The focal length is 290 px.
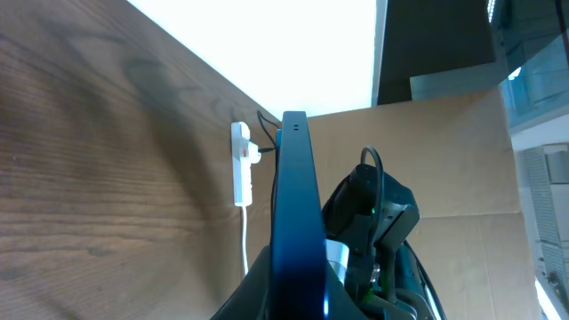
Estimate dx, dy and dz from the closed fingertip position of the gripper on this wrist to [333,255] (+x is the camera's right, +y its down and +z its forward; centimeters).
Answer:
(2.9, 2.3, 7.7)

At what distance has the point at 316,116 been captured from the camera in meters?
1.089

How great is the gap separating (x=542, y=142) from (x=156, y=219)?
3.200 meters

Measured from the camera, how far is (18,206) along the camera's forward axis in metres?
0.261

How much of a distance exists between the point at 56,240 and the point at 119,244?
0.265 ft

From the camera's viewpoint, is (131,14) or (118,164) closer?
(118,164)

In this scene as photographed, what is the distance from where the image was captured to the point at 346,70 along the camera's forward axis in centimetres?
74.8

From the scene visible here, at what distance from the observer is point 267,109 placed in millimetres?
989

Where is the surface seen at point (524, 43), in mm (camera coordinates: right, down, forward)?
(2033, -1002, 2441)

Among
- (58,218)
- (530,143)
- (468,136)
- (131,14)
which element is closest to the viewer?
(58,218)

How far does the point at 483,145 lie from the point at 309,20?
0.722 meters

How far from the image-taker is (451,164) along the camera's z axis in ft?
3.058

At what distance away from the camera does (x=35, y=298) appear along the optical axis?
0.874 feet

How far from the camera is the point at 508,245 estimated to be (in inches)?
34.06

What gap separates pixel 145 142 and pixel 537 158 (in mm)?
3336

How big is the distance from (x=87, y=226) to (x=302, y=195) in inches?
13.16

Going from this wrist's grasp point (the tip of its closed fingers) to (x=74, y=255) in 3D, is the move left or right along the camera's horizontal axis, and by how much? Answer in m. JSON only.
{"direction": "left", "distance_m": 0.226}

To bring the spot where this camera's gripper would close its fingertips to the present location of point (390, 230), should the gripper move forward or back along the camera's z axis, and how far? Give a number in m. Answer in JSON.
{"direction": "forward", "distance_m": 0.164}

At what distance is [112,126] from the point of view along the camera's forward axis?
371 mm

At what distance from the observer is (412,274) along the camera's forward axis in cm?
28.6

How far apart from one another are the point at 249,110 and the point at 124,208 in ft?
1.753

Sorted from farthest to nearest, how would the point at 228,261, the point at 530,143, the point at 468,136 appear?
the point at 530,143, the point at 468,136, the point at 228,261

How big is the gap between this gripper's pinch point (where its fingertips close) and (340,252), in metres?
0.090

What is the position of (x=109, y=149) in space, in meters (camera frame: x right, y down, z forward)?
(-0.225, -0.013, 0.364)

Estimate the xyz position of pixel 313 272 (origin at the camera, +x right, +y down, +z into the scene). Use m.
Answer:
(0.006, 0.026, 0.067)

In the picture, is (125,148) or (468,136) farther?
(468,136)

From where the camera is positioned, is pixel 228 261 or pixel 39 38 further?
pixel 228 261
